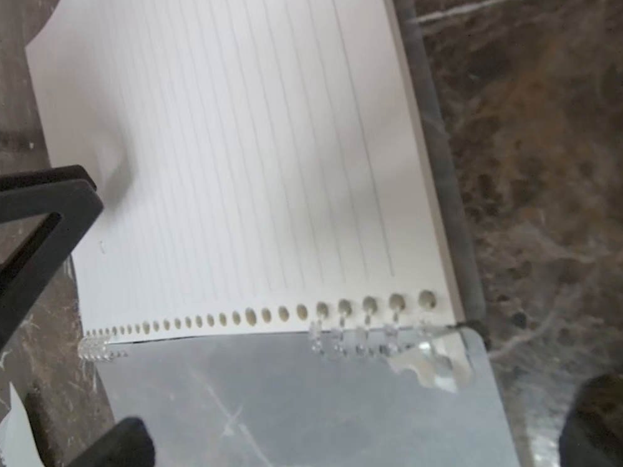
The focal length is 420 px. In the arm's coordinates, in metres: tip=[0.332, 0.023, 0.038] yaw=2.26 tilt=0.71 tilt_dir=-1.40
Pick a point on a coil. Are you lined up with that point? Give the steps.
Coil: pixel (361, 335)
Going straight down, the gripper lands at: (422, 377)
Offset right in the image ≈ -0.021 m
Offset up in the image ≈ 0.007 m
Image right, in the arm's axes = (cos(yaw), sin(yaw)) = (cos(2.26), sin(2.26)) = (-0.636, 0.772)
Image up, in the arm's axes = (-sin(yaw), cos(yaw)) = (-0.772, -0.636)
Move = offset right · image right + offset up · image up = -0.021 · (-0.636, 0.772) + 0.007 · (-0.772, -0.636) = (0.008, -0.021) m
Goal = tip + move = (0.332, 0.023) + (0.008, -0.021) = (0.340, 0.002) m
Distance to move = √(0.008² + (-0.021)²) = 0.022 m
Lined up (within 0.02 m)? 0.022 ≥ 0.02, so no
